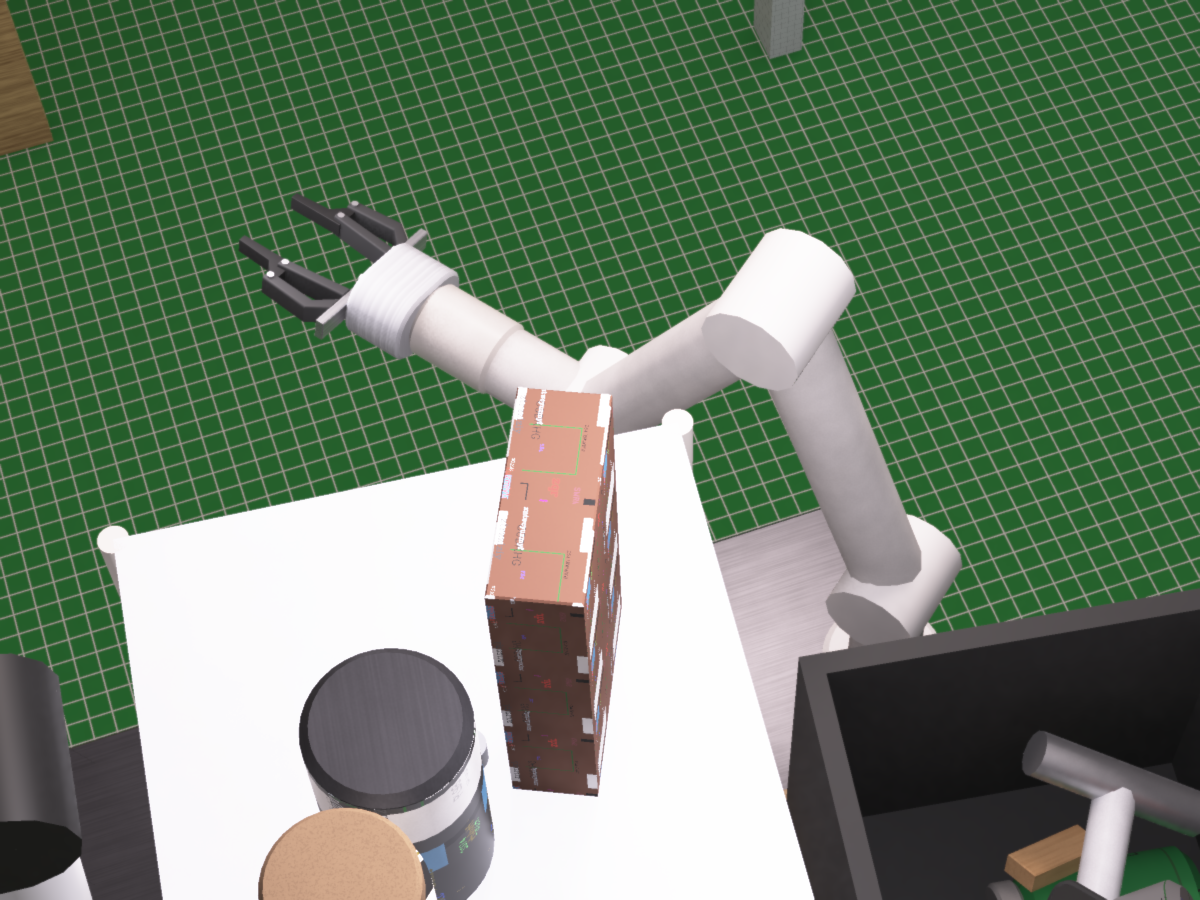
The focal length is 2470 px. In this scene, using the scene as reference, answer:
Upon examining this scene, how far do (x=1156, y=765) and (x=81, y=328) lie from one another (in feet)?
5.555

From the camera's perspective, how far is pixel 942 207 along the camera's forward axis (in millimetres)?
2965

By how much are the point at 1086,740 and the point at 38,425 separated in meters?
1.647

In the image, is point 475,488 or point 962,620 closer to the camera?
point 475,488

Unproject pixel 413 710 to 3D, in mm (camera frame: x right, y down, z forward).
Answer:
(-70, 97, 920)

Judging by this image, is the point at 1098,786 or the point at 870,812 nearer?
the point at 1098,786

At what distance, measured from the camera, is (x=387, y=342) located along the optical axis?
153.4cm

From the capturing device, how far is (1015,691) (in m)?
1.427

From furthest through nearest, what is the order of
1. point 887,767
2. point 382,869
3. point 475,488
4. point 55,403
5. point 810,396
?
point 55,403 > point 887,767 > point 810,396 > point 475,488 > point 382,869

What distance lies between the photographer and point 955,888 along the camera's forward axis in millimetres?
1524

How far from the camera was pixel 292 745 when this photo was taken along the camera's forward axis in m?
1.048

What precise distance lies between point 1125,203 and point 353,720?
220.1 cm

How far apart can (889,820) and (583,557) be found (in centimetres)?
70.7

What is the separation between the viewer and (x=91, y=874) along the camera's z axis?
1549 millimetres

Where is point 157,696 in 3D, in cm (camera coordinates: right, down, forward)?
(-19.1, 10.6, 106.2)

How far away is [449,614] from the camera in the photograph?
107.9cm

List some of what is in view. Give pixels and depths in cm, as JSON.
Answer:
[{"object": "block", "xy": [1047, 859], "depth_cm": 144.3}, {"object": "can", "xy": [404, 758], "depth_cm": 91.0}]

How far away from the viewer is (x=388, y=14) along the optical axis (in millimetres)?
3150
